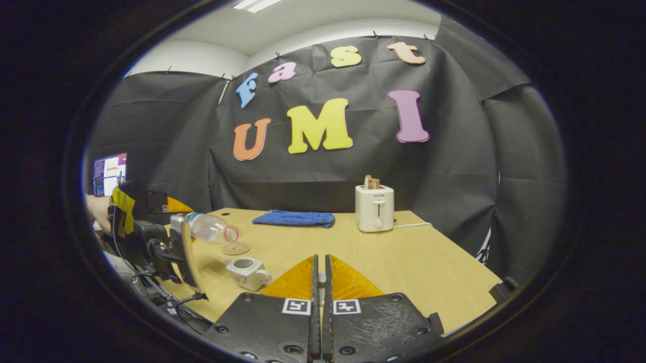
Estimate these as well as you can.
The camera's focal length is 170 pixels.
Hey, which is nearer the camera, the folded blue cloth at x=295, y=218 or the white toaster at x=374, y=207? the white toaster
Point x=408, y=164 is how far from the camera (inches)? approx. 25.0 in
How far is the light wooden table at x=414, y=262 from where the picture was taken (inches)? approx. 11.2 in
please estimate depth for point x=223, y=268
In inches, please. approx. 10.8 in
So how far away from us is point x=348, y=218 in this picture (inches)? approx. 27.6 in
